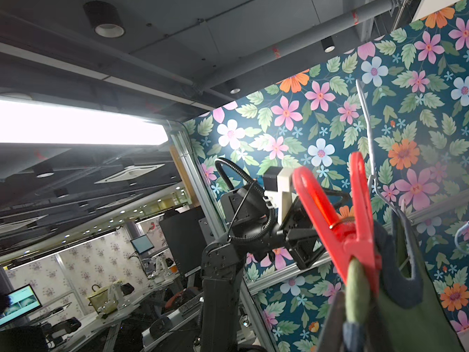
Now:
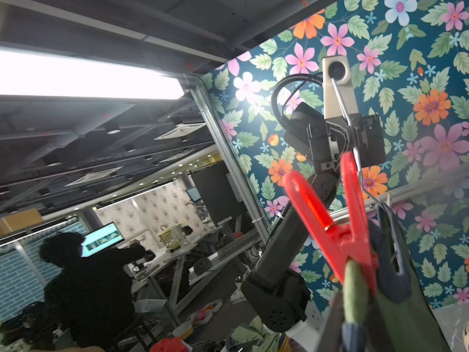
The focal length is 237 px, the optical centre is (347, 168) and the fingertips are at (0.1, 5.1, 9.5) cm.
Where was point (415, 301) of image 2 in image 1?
[428, 309]
